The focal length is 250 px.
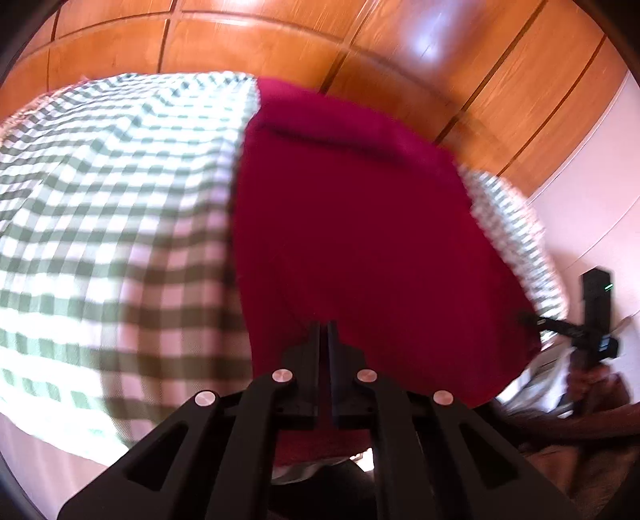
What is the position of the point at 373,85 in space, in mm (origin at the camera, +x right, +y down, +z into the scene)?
(130, -448, 472)

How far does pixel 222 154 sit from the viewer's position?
0.213 m

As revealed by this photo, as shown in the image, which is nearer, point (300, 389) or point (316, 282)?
point (300, 389)

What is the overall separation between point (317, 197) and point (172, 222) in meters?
0.129

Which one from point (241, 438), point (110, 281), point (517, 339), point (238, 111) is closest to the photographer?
point (241, 438)

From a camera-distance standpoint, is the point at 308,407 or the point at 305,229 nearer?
the point at 308,407

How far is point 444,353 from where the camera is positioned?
17.7 cm

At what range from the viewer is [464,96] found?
488 millimetres

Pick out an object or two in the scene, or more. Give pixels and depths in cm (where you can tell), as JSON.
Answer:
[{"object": "green-and-white checked bed cover", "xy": [112, 224], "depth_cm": 13.3}, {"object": "dark red garment", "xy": [360, 224], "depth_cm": 22.4}, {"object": "wooden panelled wardrobe", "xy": [280, 44]}]

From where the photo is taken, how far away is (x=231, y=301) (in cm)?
14.1

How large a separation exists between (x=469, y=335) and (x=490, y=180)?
2.517ft

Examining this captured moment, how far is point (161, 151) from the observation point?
194mm

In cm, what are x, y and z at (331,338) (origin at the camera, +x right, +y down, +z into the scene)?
(0.5, 3.1, 10.4)

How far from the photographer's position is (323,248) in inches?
7.43

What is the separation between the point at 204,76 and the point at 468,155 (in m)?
0.825

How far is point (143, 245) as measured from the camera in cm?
13.7

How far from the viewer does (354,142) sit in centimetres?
30.1

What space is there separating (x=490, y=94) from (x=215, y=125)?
768mm
